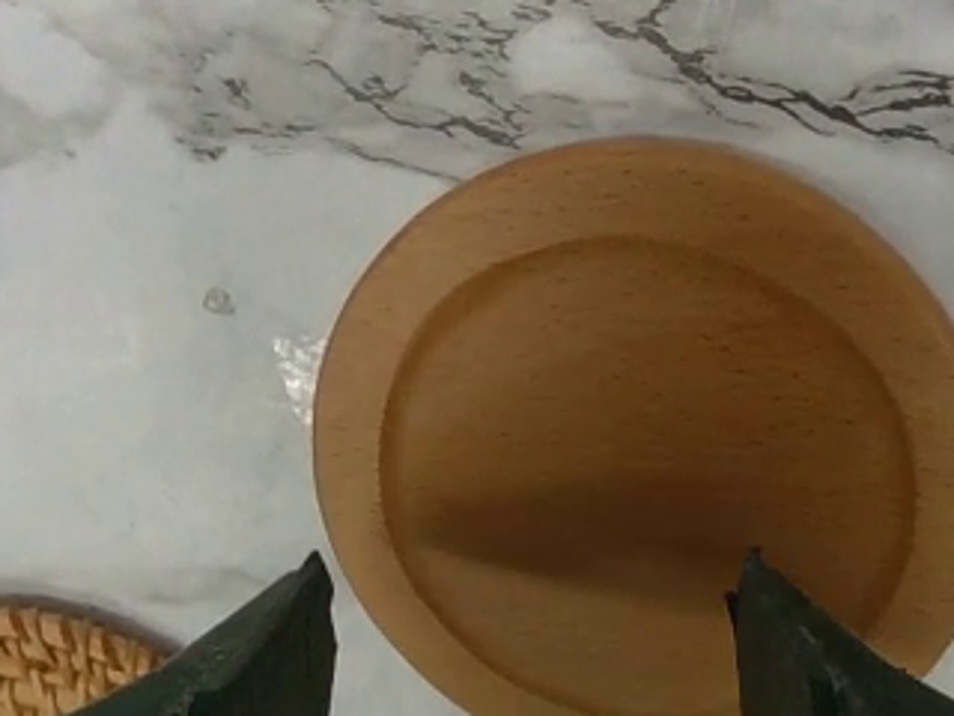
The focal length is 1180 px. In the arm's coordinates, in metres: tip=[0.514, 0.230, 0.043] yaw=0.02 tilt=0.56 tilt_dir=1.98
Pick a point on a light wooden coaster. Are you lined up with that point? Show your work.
Light wooden coaster: at (657, 448)
Spot straight below the gripper: (557, 550)
Error right in the image ≈ 0.013 m
Error up in the image ≈ 0.016 m
Image right, in the arm's axes = (cos(yaw), sin(yaw)) = (cos(0.02), sin(0.02)) = (1.000, 0.020)
Image up, in the arm's axes = (-sin(yaw), cos(yaw)) = (-0.020, 1.000)
Move = error right · image right + error up · image up = 0.013 · (1.000, 0.020) + 0.016 · (-0.020, 1.000) = (0.013, 0.016) m
New position = tip + move = (0.514, 0.230) + (0.013, 0.016) = (0.527, 0.246) m
Distance to move = √(0.013² + 0.016²) = 0.021 m
Lined up (within 0.02 m)? 0.021 ≥ 0.02, so no
